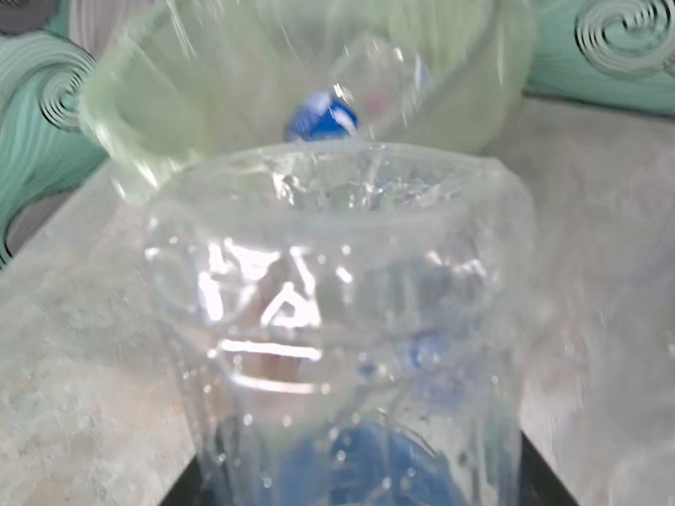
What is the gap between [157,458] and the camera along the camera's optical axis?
0.486 meters

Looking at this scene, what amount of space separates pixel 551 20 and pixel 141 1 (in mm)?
666

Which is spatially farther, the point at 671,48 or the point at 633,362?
the point at 671,48

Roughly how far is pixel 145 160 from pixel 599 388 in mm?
384

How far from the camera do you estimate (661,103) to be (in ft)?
1.640

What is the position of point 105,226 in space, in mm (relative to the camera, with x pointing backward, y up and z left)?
(-682, 40, 329)

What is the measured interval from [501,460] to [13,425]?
2.041 ft

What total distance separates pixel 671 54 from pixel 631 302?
26.7cm

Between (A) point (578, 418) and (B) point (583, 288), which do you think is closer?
(A) point (578, 418)

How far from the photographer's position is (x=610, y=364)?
395mm

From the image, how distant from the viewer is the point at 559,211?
0.475m

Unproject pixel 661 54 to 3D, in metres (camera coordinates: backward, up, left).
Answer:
(-0.465, 0.206, -0.358)

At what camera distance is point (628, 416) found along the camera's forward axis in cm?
37.5

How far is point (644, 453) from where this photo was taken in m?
0.361

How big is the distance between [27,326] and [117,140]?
0.484 metres

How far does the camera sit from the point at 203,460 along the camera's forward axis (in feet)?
0.285

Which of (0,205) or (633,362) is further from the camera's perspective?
(0,205)

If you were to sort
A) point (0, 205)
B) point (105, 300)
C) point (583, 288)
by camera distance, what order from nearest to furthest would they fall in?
point (583, 288), point (105, 300), point (0, 205)

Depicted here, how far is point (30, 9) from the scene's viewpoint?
0.651 metres

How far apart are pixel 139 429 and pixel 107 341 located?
121 mm

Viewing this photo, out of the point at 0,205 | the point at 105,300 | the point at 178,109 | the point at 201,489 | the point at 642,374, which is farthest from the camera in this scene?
the point at 0,205

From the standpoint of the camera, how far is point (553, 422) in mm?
390

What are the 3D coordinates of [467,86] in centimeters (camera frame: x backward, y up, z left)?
(-22.2, 8.0, -6.7)
